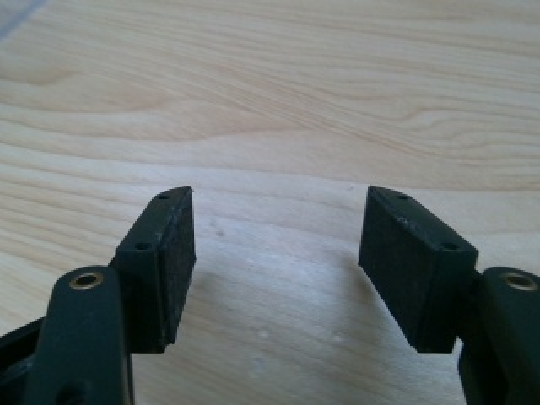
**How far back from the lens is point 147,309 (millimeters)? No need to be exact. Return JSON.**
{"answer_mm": 70}

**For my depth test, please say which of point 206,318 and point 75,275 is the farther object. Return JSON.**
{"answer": "point 206,318"}

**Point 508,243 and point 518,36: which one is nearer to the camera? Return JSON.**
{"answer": "point 508,243"}

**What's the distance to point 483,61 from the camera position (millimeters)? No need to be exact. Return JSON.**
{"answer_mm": 166}

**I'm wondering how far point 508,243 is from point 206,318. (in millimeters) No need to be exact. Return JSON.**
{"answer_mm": 98}

